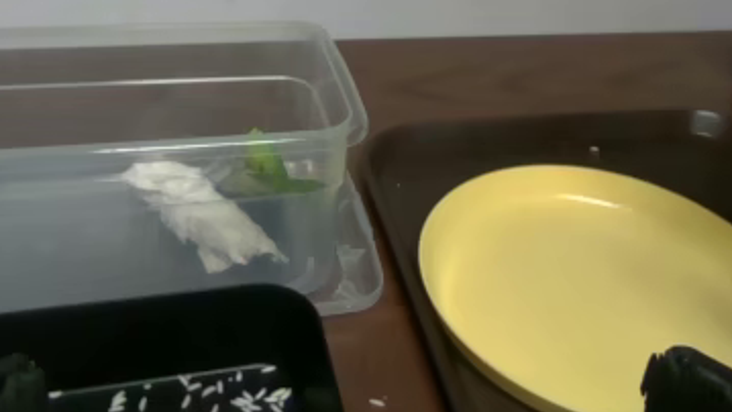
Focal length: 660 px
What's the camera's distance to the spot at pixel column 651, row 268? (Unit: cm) 37.0 cm
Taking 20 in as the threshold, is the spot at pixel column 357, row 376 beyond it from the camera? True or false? false
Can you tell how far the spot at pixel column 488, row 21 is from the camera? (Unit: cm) 62.8 cm
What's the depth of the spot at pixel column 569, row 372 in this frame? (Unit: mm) 310 mm
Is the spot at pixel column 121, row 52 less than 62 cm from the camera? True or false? true
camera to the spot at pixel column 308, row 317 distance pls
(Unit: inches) 10.8 in
